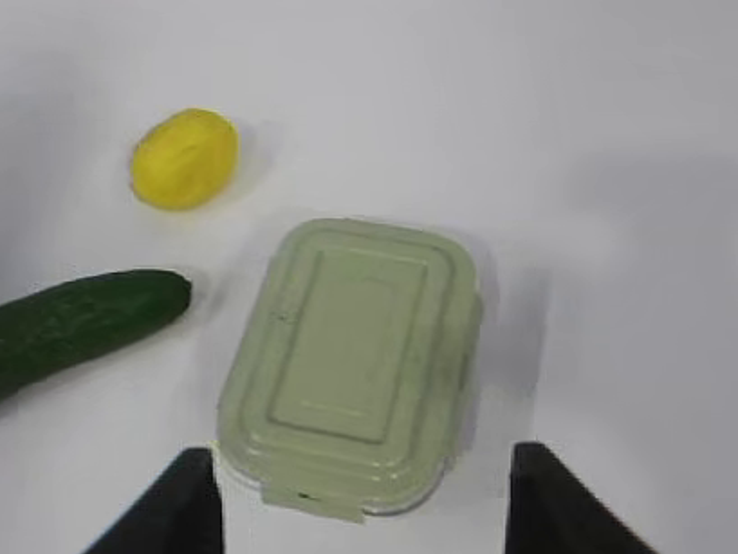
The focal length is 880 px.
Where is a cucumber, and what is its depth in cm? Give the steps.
Pixel: (6, 349)
Edges: (2, 306), (37, 381)
Span in the image = √((37 - 2)² + (381 - 306)²) = 83 px
Physical span ≈ 4.1 cm
Depth = focal length · physical span / span in the image = 880 · 4.1 / 83 = 43.5 cm
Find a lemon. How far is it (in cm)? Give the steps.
Pixel: (186, 159)
Edges: (132, 158), (237, 158)
Span in the image = 237 - 132 = 105 px
Physical span ≈ 5.9 cm
Depth = focal length · physical span / span in the image = 880 · 5.9 / 105 = 49.4 cm
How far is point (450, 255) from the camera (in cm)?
42.1
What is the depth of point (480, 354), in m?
0.458
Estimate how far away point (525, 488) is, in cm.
10.3
